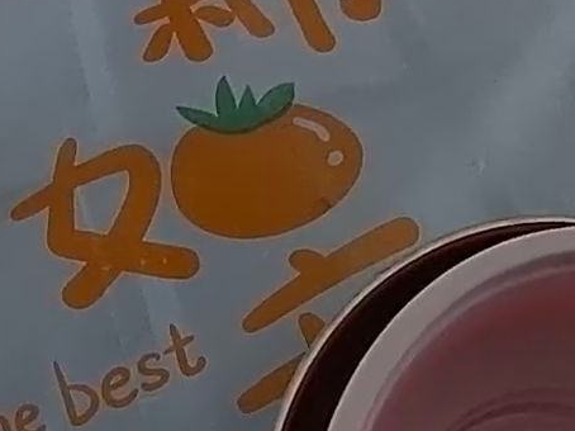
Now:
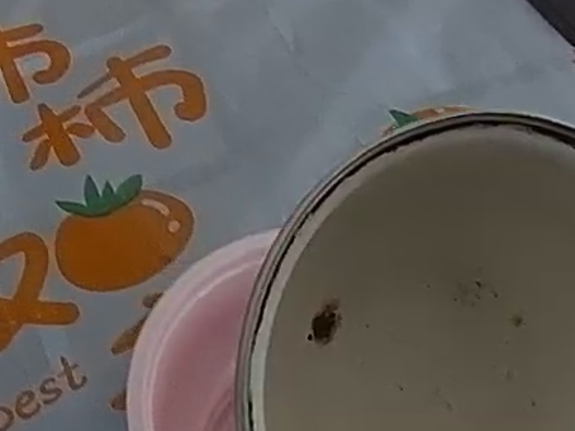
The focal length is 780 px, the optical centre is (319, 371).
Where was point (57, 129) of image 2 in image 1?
[183, 12]
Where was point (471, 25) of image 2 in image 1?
out of view
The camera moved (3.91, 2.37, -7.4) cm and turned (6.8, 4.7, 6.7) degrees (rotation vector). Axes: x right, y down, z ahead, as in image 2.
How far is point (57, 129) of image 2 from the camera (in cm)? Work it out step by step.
Same point in image 1: (183, 12)
Lens distortion: too large to triangulate
Depth: about 32.9 cm
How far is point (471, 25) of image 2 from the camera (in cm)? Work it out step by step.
Same point in image 1: out of view, so can't triangulate
Depth: about 38.3 cm
